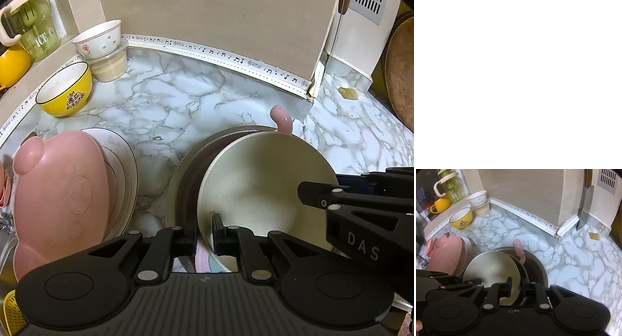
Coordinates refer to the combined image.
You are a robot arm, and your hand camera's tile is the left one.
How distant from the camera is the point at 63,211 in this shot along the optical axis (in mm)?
205

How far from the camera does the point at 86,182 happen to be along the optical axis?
0.743 feet

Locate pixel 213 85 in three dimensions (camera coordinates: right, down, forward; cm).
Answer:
(1.6, -16.2, 33.8)

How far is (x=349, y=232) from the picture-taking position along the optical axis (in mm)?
65

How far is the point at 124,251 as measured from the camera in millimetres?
73

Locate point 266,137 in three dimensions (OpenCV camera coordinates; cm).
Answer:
(4.8, -2.7, 14.5)

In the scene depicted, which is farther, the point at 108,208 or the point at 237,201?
the point at 108,208

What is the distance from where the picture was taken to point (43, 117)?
32.4cm

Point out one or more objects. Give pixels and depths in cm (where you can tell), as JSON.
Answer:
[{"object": "pink bear-shaped dish", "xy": [59, 193], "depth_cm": 21.5}, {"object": "grey metal basin", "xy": [181, 181], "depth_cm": 18.7}, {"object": "pink handle", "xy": [282, 117], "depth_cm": 17.2}, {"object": "lidded tub", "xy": [111, 64], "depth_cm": 33.7}, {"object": "yellow bowl", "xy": [66, 89]}, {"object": "marble countertop", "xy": [181, 91], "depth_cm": 33.7}]

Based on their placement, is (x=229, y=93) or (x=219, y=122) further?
(x=229, y=93)

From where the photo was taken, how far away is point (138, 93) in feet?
1.119

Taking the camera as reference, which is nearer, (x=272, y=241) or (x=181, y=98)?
(x=272, y=241)

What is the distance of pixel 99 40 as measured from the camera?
26.4 centimetres

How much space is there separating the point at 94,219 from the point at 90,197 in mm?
32

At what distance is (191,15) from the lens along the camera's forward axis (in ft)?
0.805

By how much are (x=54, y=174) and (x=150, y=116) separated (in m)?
0.184

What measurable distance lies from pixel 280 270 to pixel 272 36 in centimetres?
28.3

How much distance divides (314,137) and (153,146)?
10.14 inches
